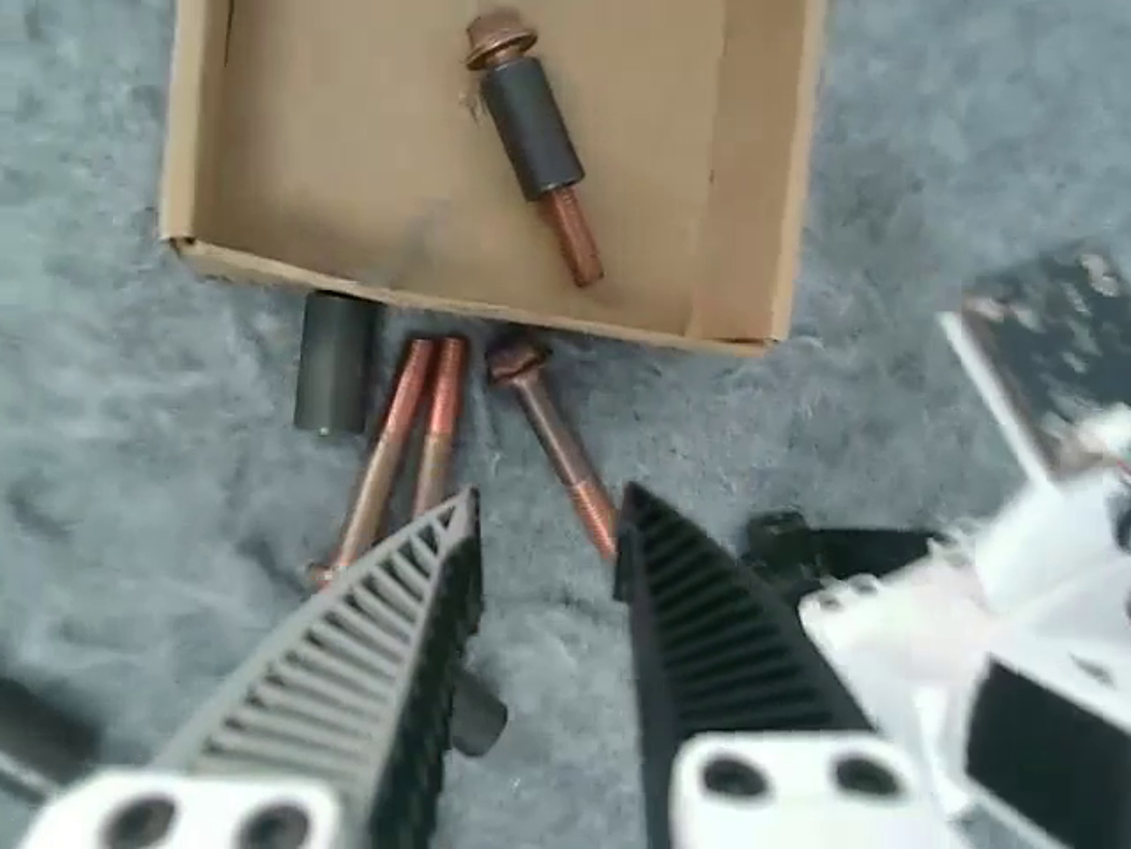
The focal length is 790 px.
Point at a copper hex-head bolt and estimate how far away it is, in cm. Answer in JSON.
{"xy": [516, 363], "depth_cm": 23.2}
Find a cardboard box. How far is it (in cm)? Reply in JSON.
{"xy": [336, 160], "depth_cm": 22.1}
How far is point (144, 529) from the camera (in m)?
0.21
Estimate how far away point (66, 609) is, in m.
0.21
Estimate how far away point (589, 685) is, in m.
0.25
